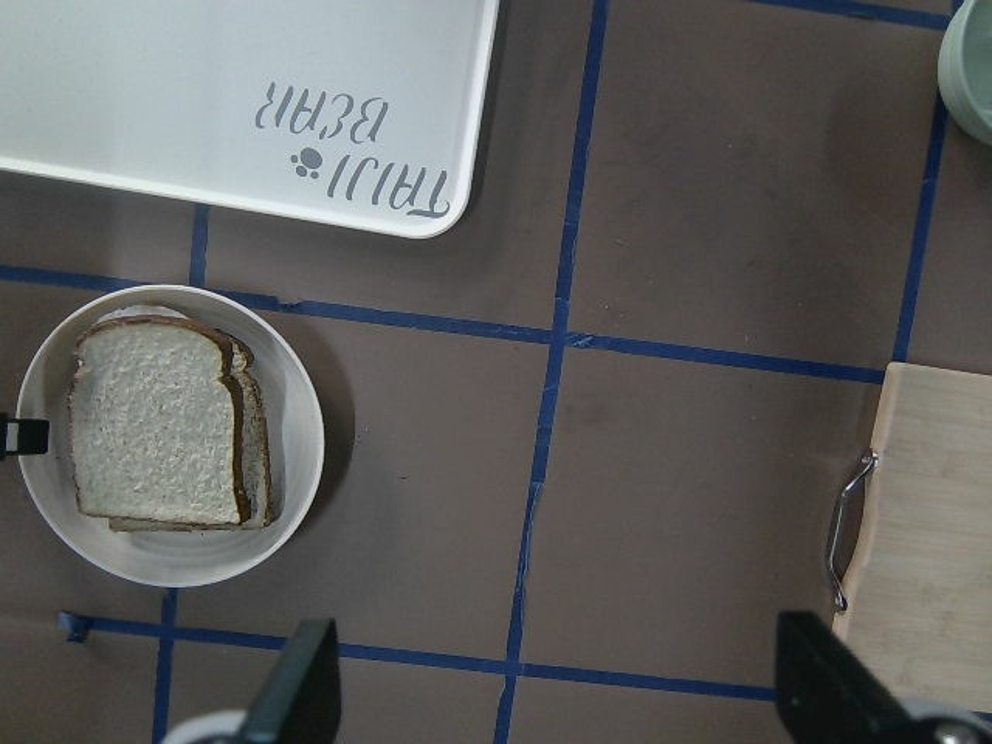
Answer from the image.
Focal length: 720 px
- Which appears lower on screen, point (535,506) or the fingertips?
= The fingertips.
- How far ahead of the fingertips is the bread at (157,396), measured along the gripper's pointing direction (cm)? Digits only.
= 28.2
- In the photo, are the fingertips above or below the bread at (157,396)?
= Below.
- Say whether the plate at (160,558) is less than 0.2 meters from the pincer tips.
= No.
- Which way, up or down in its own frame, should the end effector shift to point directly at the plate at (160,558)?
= down
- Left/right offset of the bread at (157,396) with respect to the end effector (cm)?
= left by 22.2
